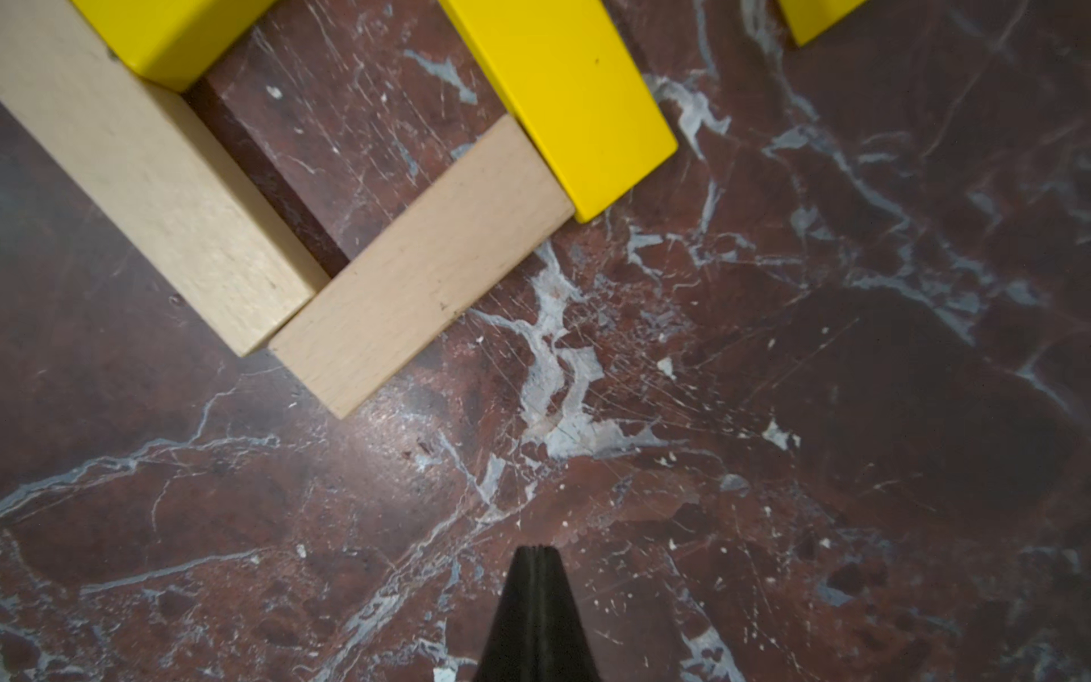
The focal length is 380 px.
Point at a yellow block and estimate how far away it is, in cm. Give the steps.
Position in the image: (551, 53)
Opposite edges: (511, 112), (622, 42)
Apparent size = √((622 − 511)² + (112 − 42)²) = 131 px
Physical size ≈ 3.1 cm
Distance = focal length × physical size ÷ apparent size = 380 × 3.1 ÷ 131 = 9.0 cm
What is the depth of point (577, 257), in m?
0.121
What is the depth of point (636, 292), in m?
0.124
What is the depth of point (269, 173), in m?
0.111
